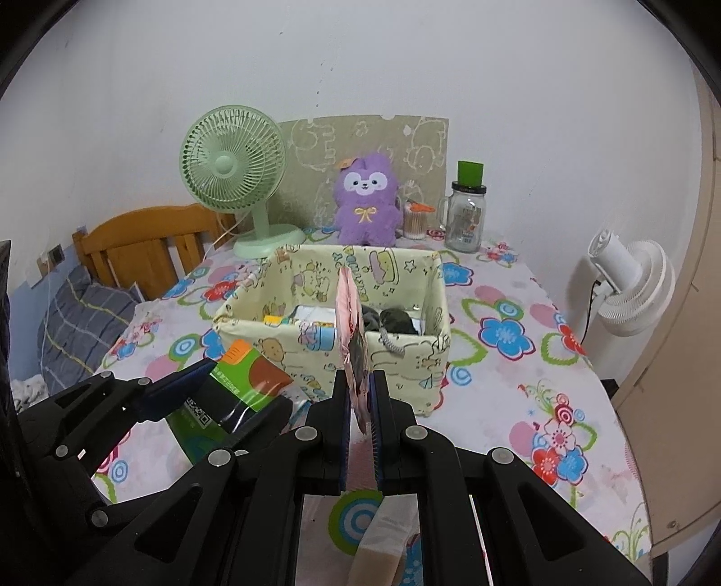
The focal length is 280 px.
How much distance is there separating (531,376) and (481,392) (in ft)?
0.238

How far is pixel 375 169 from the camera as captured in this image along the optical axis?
21.60 inches

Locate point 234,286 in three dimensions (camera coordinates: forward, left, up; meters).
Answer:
(0.459, 0.220, 0.039)

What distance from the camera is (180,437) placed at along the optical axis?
0.361ft

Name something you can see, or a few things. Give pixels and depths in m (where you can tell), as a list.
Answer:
- white fan (631, 284)
- thin pink packet (349, 311): 0.110 m
- flowered tablecloth (504, 288): 0.420 m
- glass jar (466, 216)
- green fan (234, 167): 0.405 m
- pale yellow fabric bin (288, 347): 0.208 m

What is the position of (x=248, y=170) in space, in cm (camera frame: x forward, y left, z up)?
(41.7, 19.3, 24.4)

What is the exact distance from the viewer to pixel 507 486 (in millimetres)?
53

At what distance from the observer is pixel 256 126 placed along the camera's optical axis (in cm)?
37.9

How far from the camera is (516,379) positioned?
266 mm

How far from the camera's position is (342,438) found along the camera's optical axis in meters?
0.078

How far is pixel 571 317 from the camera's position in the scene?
74.4 cm

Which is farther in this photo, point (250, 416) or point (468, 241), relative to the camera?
point (468, 241)

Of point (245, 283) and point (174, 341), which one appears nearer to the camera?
point (245, 283)

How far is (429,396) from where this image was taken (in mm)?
220

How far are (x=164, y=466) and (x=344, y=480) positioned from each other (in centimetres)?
24.2

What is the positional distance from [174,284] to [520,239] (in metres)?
1.113

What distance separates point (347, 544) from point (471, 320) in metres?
0.306

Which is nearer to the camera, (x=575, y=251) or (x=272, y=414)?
(x=272, y=414)
